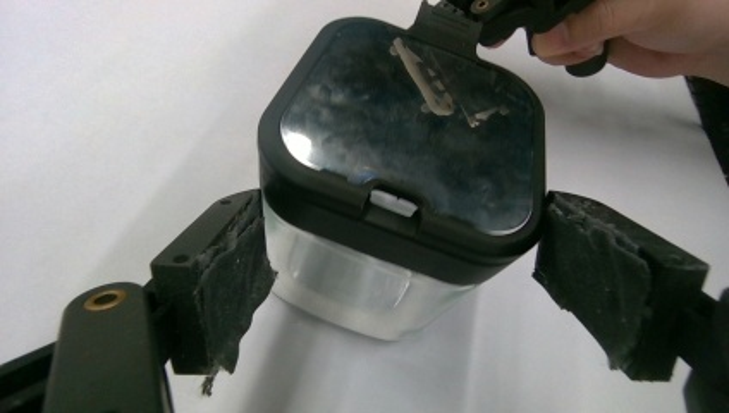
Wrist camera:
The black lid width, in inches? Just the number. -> 2.8
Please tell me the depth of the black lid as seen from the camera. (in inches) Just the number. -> 4.0
